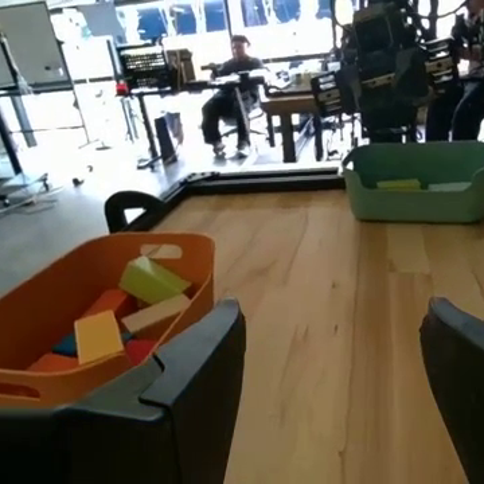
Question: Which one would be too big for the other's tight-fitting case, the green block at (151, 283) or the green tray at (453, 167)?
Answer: the green tray

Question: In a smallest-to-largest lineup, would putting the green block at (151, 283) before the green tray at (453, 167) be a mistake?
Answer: no

